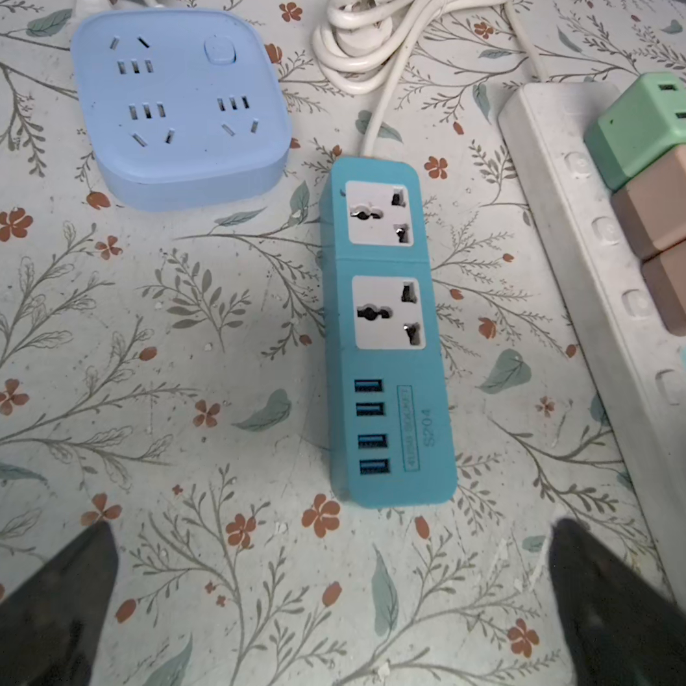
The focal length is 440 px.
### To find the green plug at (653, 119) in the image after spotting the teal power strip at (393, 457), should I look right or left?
right

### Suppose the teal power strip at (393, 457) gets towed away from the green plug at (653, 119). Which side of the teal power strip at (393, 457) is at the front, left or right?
left

